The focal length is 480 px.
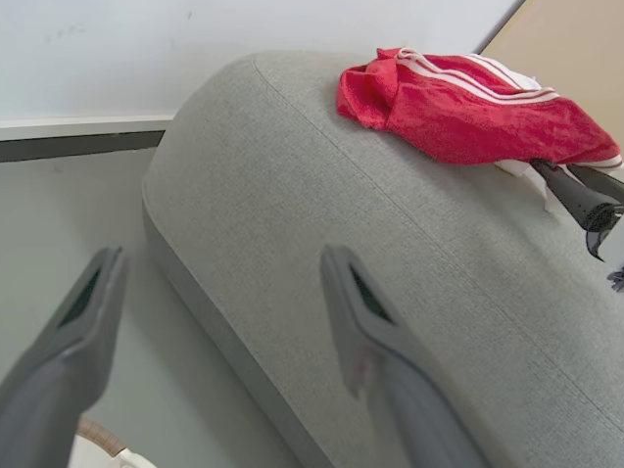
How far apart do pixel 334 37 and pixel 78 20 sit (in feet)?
1.93

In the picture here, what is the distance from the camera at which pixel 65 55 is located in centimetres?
57.0

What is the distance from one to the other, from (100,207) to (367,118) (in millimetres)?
425

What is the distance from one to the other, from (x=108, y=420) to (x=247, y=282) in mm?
207

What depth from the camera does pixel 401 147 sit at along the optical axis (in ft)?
1.54

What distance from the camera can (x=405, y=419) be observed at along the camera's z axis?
72 mm

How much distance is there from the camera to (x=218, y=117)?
48.7cm

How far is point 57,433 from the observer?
0.07 meters

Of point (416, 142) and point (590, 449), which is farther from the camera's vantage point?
point (416, 142)

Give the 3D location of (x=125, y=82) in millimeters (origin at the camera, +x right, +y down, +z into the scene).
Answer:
(-279, -231, 683)

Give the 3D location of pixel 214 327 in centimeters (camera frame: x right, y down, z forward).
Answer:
(-11.3, 10.8, 54.8)

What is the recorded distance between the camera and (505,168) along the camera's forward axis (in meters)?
0.51

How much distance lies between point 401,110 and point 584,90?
1.24 meters

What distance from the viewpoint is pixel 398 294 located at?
419mm

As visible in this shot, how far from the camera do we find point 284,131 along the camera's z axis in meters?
0.46

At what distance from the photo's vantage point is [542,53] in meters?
1.49

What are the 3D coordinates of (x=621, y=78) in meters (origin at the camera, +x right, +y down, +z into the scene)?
(0.816, -0.417, 1.426)

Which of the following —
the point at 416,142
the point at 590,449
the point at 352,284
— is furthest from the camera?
the point at 416,142

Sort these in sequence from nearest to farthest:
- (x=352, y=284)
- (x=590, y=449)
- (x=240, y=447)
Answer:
(x=352, y=284) < (x=590, y=449) < (x=240, y=447)

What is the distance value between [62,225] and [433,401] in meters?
0.64

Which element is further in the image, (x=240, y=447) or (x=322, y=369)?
(x=240, y=447)

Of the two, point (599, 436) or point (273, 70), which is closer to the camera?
point (599, 436)

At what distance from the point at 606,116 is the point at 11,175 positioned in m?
1.50
